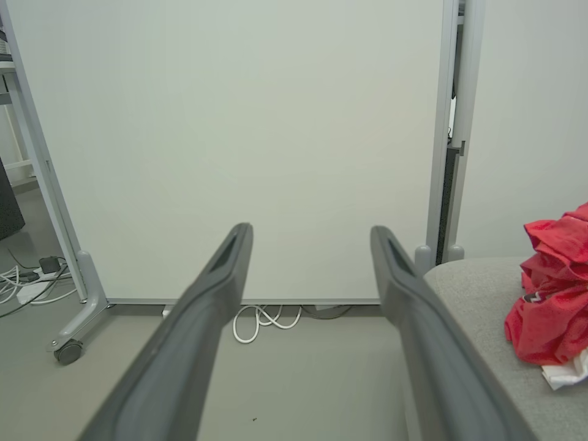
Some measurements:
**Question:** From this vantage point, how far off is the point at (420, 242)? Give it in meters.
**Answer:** 0.75

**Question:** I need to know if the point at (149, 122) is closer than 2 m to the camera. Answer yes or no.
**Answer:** Yes

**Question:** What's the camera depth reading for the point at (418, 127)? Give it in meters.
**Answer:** 0.65

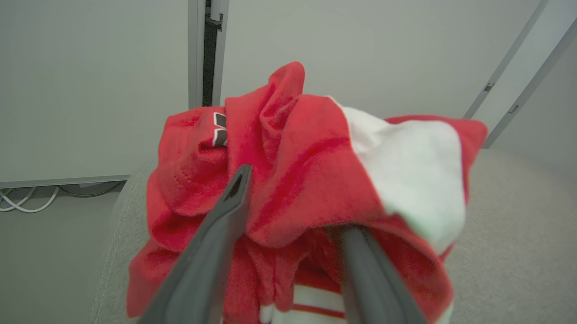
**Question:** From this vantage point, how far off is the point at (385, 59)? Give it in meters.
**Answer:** 0.65

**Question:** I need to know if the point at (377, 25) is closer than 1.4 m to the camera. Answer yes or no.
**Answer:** Yes

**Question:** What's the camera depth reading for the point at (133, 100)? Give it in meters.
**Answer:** 0.49

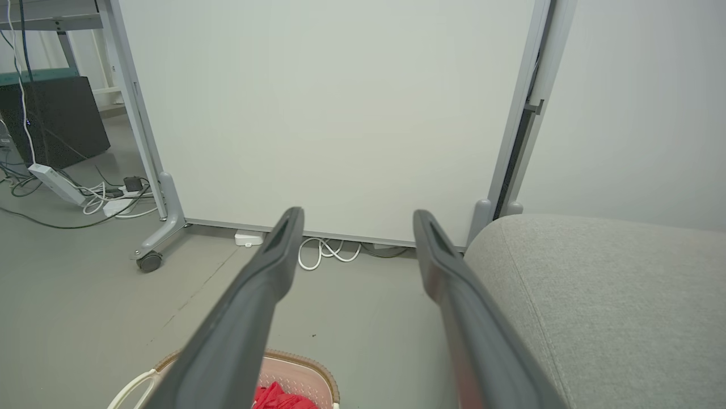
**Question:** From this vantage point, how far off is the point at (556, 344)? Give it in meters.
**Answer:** 0.26

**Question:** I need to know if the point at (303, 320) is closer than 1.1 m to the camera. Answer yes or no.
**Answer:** Yes

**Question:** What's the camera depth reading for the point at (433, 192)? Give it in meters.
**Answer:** 0.76

